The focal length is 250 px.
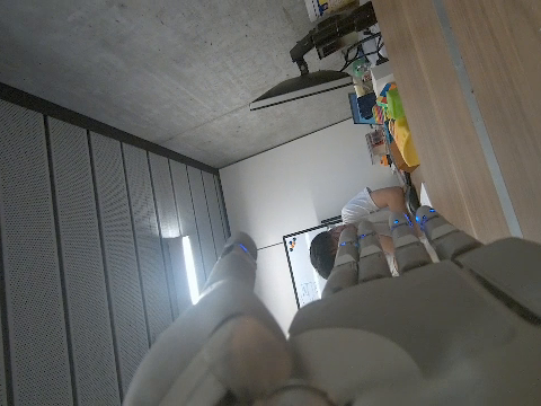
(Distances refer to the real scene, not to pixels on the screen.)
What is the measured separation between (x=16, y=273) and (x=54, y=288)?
144 millimetres

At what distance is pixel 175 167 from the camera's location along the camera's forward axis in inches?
86.62

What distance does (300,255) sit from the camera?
2.080m

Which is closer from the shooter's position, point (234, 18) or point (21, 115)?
point (234, 18)

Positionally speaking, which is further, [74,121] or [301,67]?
[74,121]

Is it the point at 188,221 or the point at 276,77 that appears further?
the point at 188,221

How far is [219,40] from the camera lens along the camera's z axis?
51.18 inches

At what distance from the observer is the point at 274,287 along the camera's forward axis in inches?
93.55

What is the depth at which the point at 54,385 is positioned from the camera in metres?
1.170

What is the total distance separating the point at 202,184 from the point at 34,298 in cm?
141.3

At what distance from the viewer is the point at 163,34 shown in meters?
1.229

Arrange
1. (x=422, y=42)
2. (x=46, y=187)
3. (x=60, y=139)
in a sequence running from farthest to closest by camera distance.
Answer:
1. (x=60, y=139)
2. (x=46, y=187)
3. (x=422, y=42)

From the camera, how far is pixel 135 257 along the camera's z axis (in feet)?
5.465

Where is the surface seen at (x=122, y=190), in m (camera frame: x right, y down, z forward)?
(-0.908, -0.068, 1.715)

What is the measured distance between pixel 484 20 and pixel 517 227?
0.161 meters

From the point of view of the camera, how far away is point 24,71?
1.301 metres

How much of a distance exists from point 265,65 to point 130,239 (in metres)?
1.267

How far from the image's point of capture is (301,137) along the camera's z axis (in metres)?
2.437

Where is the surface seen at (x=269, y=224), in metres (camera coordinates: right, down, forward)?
(0.011, 0.203, 2.469)

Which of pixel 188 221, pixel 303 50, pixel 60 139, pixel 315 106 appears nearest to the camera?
pixel 303 50

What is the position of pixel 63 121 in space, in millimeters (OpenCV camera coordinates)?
(-1085, -395, 1525)

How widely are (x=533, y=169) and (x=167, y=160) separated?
7.343 ft

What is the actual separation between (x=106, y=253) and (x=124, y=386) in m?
0.655
